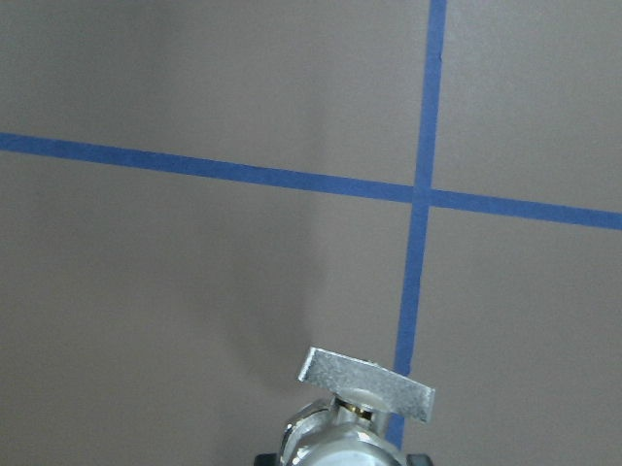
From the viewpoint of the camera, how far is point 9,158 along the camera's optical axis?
0.800 feet

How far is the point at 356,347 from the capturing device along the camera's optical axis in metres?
0.24

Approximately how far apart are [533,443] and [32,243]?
291 millimetres

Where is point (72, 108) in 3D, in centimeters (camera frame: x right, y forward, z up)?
(-13.1, 24.7, 7.0)

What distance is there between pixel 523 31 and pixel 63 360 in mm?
311

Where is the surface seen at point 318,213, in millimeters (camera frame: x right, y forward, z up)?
(4, 245, 12)

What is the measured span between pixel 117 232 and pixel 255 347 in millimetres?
97

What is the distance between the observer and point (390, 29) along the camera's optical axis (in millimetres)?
250

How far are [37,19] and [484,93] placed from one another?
0.817 feet

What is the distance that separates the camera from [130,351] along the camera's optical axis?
0.24m

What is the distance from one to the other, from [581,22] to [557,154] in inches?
3.07

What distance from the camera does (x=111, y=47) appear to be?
0.25 m

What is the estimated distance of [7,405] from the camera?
23.5 centimetres

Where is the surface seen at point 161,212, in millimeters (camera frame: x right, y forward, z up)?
(-80, 243, 12)

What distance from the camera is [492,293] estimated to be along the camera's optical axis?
0.804 ft

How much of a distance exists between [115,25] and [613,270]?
306 mm

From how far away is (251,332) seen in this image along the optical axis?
0.801 feet

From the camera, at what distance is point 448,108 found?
24.9 centimetres
